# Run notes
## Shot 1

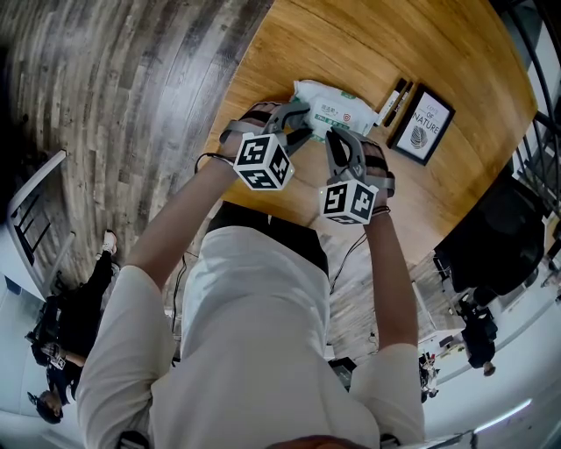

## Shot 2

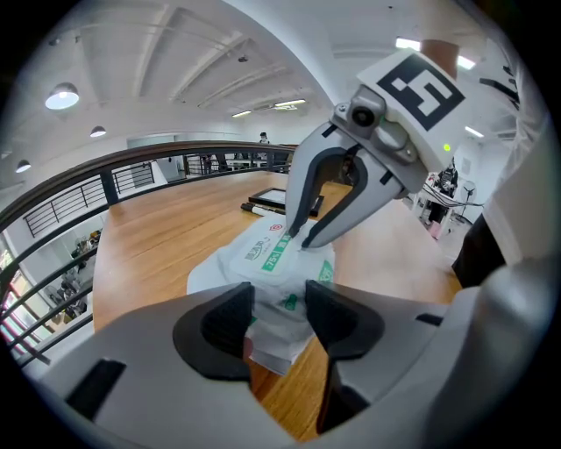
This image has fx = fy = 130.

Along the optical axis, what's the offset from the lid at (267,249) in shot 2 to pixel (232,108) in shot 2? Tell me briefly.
About 457.0 centimetres further away.
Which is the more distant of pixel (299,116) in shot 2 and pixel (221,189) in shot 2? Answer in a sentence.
I'd go with pixel (299,116) in shot 2.
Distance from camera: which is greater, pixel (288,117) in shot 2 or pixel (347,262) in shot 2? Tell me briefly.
pixel (288,117) in shot 2
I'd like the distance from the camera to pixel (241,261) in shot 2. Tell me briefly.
About 11.6 centimetres from the camera.
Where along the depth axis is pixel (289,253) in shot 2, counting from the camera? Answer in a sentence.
I'd say 12.3 centimetres.
